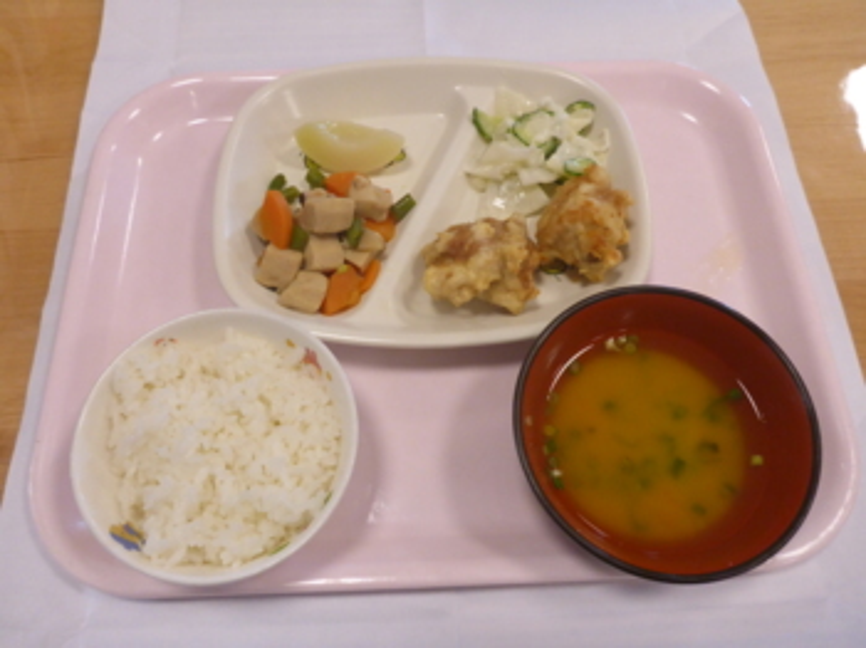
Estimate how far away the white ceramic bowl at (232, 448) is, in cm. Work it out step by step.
Opposite edges: (72, 446), (357, 446)
Actual size ≈ 12.6 cm
Size in the image = 357 − 72 = 285 px
Focal length ≈ 700 px
Distance from the camera = focal length × actual size / size in the image = 700 × 12.6 / 285 = 30.9 cm
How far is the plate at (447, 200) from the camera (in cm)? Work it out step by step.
Opposite edges: (215, 203), (650, 203)
Actual size ≈ 24.0 cm
Size in the image = 650 − 215 = 435 px
Distance from the camera = focal length × actual size / size in the image = 700 × 24.0 / 435 = 38.6 cm
